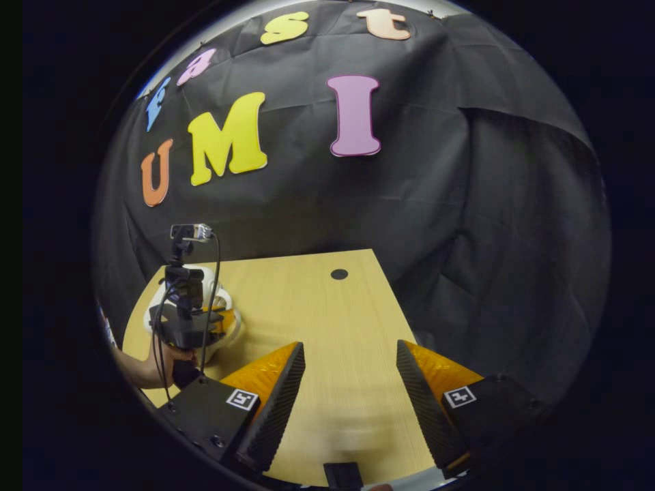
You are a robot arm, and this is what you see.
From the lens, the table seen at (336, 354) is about 18.2 inches away.
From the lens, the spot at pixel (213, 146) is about 25.7 inches away.
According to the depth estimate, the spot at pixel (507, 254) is 24.6 inches from the camera.
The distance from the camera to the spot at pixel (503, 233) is 25.0 inches.
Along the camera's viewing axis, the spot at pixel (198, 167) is 27.1 inches out.
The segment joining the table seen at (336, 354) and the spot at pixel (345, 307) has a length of 6.9 inches.
